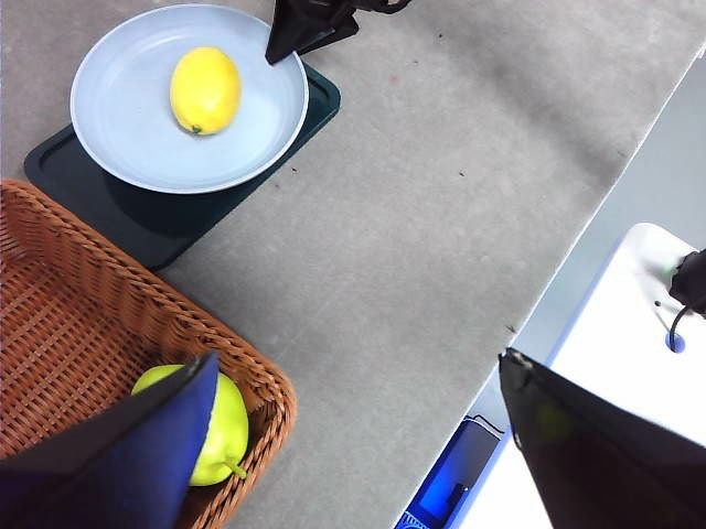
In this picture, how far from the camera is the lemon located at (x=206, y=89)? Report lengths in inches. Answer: 17.0 in
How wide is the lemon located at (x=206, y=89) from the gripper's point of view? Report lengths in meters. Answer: 0.061 m
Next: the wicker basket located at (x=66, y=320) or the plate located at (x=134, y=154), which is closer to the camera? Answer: the wicker basket
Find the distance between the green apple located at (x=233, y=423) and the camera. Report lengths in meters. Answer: 0.308 m
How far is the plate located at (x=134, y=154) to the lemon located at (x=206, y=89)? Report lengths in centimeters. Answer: 8.8 cm
